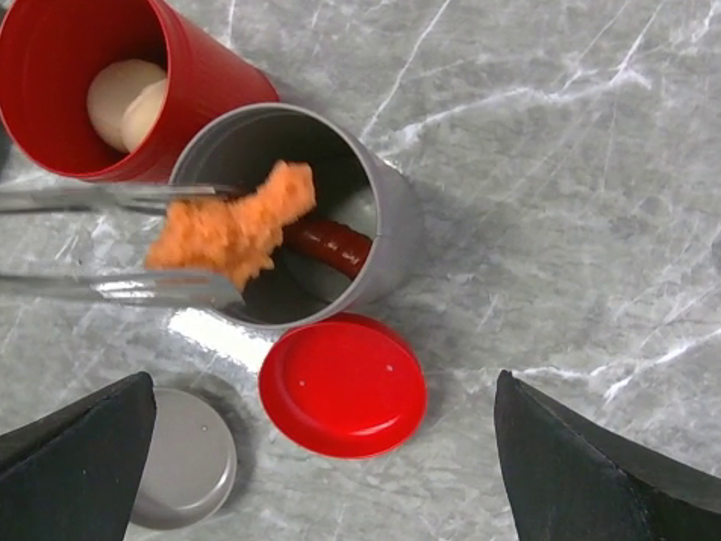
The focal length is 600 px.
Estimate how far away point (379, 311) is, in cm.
42.1
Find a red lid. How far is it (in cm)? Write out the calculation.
Location: (343, 385)
Opposite edges: (269, 415), (418, 364)
Span in pixels = √((418 - 269)² + (415 - 364)²) = 157 px
True span ≈ 11.1 cm
Distance = focal length · true span / span in pixels = 600 · 11.1 / 157 = 42.4 cm
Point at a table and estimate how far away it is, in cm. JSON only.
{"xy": [603, 137], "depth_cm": 37.3}
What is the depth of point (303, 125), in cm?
32.1
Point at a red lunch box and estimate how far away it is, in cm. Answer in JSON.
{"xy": [217, 91], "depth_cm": 32.5}
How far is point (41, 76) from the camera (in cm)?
33.6
